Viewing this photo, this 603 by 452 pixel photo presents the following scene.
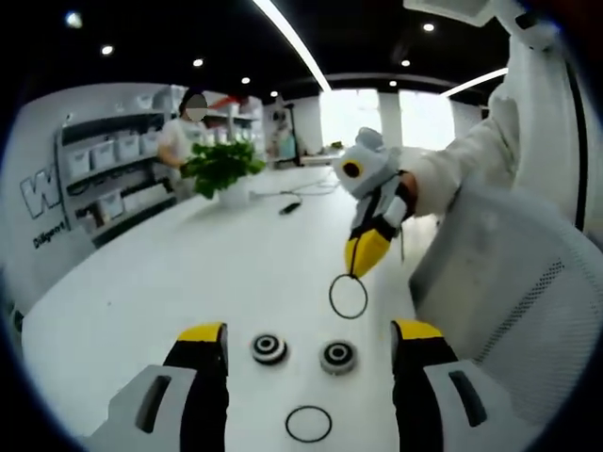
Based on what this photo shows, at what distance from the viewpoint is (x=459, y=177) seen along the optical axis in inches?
9.35

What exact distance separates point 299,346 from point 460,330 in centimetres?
20.4

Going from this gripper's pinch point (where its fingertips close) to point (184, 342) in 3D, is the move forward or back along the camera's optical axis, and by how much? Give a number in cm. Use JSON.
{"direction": "back", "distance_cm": 3.9}

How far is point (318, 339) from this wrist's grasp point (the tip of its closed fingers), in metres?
0.135

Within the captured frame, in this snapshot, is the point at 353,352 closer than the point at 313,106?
Yes

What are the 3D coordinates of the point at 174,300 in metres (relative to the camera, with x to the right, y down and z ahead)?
(-0.242, 0.130, 0.298)

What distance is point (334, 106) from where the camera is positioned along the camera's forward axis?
15.060 feet

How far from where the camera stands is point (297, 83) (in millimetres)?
3978

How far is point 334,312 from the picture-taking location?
26.6 centimetres

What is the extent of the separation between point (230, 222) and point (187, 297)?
0.375 meters

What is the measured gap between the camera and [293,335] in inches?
9.19

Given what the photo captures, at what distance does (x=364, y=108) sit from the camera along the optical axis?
4439 mm

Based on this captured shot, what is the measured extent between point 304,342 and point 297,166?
2198 mm

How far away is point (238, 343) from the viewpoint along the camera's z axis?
0.731 ft

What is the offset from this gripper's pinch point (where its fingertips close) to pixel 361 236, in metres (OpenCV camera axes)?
(0.054, -0.052, 0.087)

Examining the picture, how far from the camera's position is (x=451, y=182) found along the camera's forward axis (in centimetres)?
23.8

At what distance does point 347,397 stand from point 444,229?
267 millimetres

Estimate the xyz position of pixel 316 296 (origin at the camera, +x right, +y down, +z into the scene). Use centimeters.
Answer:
(1.7, 10.2, 30.1)

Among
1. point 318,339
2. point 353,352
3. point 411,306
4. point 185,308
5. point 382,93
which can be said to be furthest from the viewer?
point 382,93

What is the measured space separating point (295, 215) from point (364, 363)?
20.43 inches

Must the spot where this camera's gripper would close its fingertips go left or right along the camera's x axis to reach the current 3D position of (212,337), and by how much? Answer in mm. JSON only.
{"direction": "left", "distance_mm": 51}

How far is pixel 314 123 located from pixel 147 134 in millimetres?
4316

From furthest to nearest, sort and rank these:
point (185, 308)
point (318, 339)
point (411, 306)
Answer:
point (185, 308) > point (411, 306) > point (318, 339)

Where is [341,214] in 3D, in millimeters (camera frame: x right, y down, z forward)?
(112, -52, 616)

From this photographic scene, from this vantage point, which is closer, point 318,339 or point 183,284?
point 318,339

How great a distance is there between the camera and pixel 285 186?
3.606 feet
